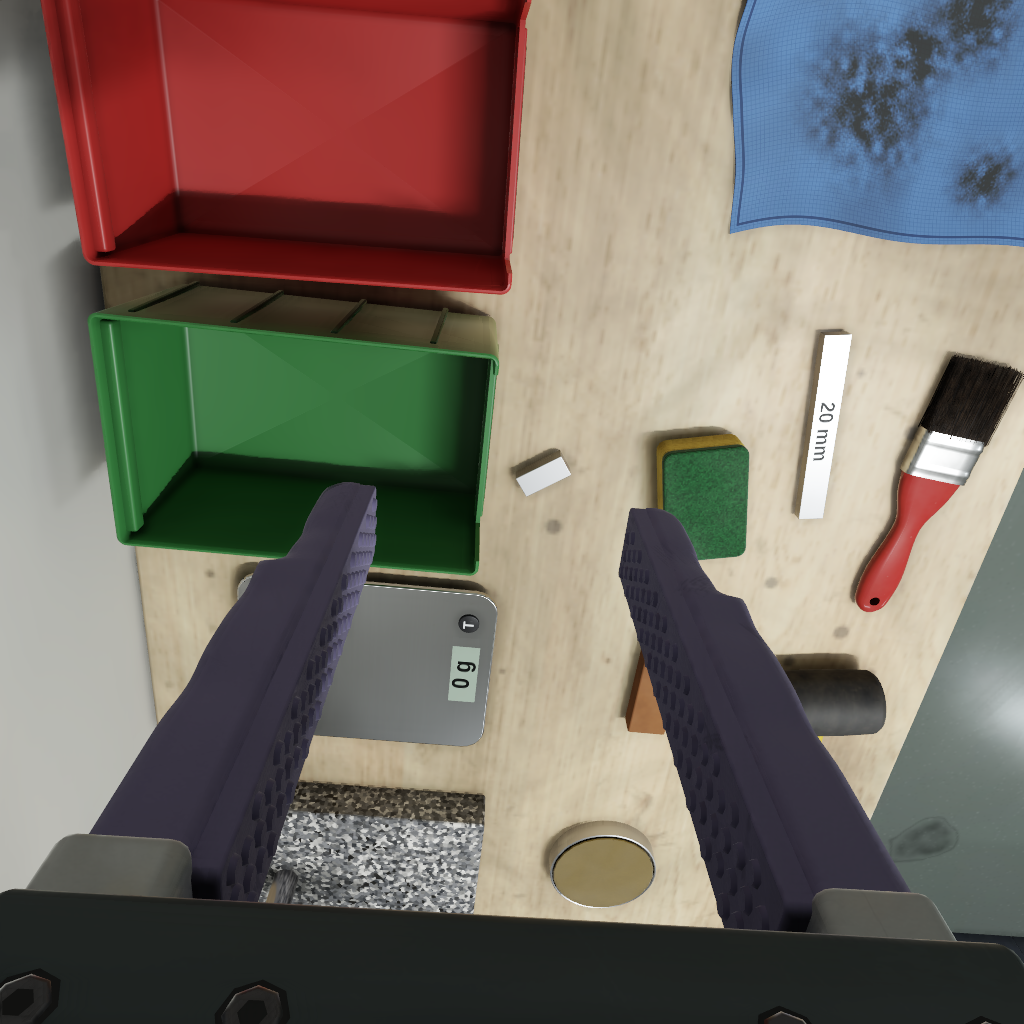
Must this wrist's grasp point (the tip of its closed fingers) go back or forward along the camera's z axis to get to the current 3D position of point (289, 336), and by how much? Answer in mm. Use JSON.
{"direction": "forward", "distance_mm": 263}

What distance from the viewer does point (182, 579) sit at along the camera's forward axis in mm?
645

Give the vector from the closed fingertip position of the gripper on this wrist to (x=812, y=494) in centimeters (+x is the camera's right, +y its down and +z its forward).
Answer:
(24.4, -1.8, 43.6)

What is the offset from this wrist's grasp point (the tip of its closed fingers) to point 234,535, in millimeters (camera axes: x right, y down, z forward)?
(-185, 12, 341)

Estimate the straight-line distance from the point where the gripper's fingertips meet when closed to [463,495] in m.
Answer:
0.435

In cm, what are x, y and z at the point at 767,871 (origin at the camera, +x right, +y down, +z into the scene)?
(2.7, 3.8, 8.0)

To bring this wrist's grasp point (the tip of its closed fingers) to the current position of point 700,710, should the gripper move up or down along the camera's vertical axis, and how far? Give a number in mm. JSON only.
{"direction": "down", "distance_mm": 24}

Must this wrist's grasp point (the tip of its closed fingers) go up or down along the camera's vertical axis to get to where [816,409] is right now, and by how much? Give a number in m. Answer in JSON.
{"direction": "up", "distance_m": 0.082}

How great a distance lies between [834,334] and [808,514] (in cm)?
14.6

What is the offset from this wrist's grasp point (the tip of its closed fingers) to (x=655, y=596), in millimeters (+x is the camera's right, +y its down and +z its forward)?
(28, 11, -33)

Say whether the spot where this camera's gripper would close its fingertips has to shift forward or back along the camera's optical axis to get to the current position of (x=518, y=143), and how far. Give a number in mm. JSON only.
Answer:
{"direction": "forward", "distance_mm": 275}

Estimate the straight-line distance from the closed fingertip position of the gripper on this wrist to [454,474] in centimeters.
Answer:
43.6

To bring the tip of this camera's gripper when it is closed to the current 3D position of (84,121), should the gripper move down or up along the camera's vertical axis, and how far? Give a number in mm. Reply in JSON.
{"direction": "up", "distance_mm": 206}

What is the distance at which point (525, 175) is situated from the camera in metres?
0.509

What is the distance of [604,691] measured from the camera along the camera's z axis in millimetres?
701

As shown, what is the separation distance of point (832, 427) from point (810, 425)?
0.016m

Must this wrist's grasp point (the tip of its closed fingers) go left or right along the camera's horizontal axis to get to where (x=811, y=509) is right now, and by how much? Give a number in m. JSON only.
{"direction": "right", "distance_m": 0.245}

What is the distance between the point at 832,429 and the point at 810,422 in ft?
0.057

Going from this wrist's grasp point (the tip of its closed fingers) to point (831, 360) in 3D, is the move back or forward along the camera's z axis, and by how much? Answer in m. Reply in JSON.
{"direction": "forward", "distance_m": 0.388}

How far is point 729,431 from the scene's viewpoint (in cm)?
59.1
